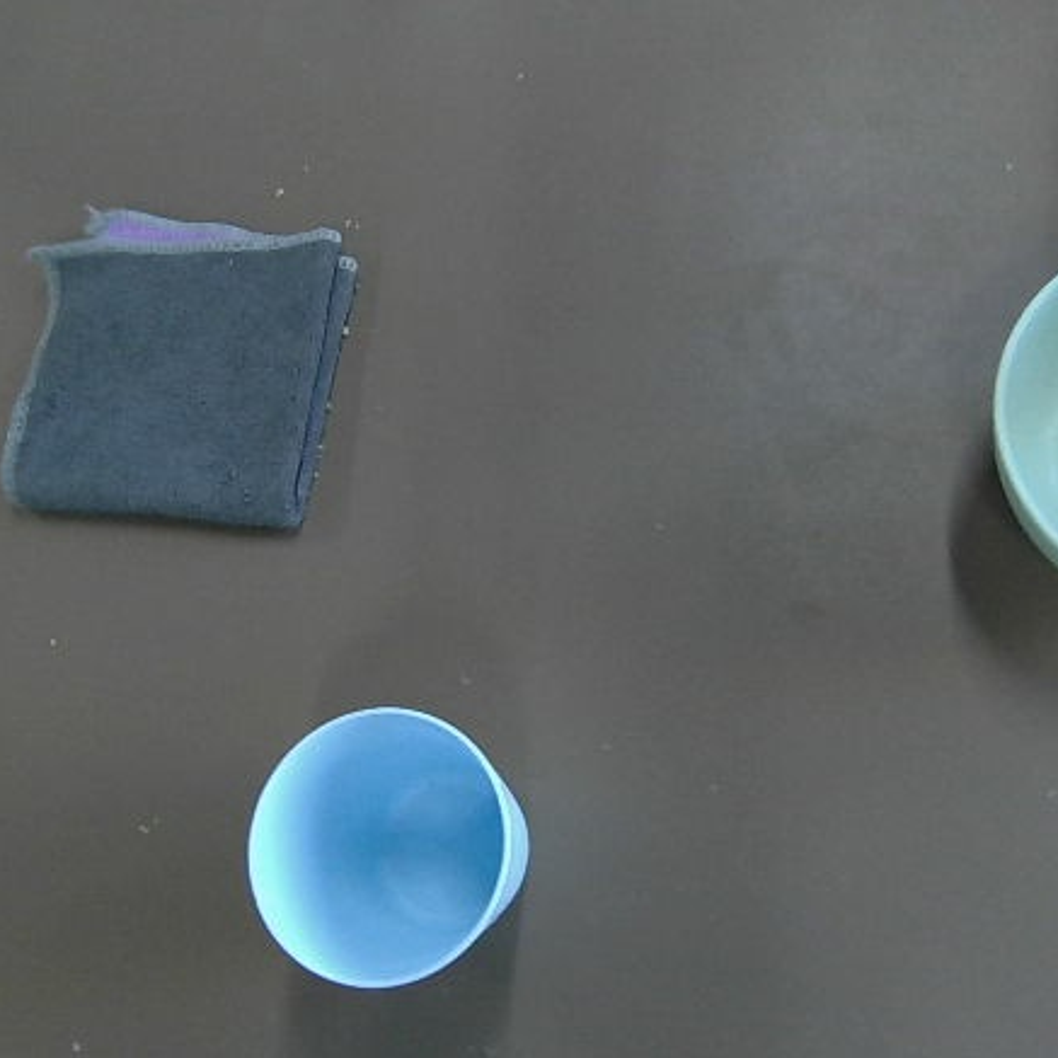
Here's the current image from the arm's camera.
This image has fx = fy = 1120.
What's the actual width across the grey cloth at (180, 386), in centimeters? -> 13 centimeters.
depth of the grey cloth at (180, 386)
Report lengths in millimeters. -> 446 millimeters.
